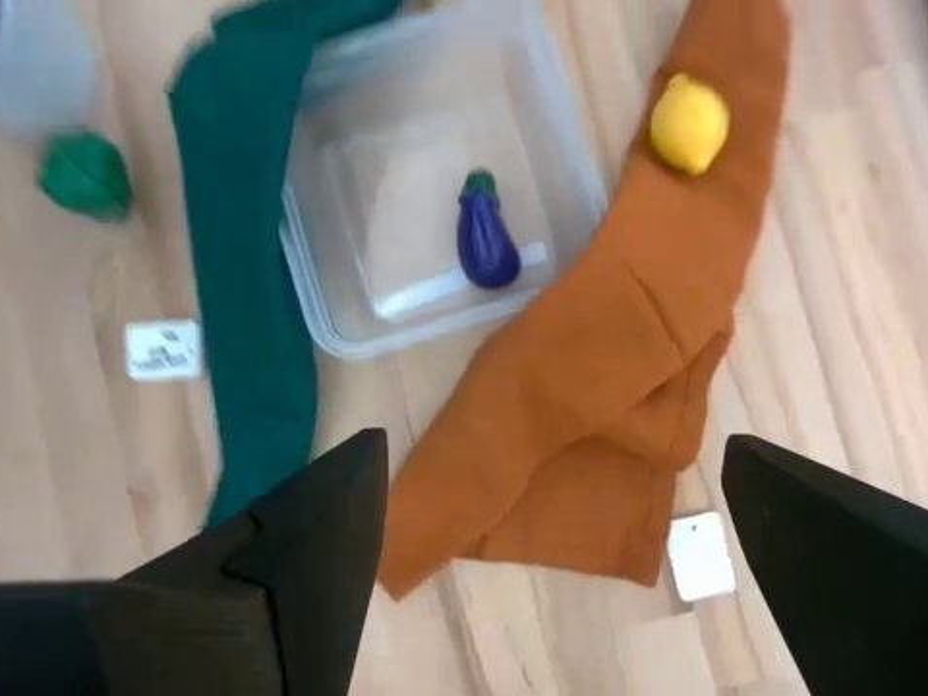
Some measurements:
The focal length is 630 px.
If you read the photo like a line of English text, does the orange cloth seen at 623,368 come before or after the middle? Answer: after
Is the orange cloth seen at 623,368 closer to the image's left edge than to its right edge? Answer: no
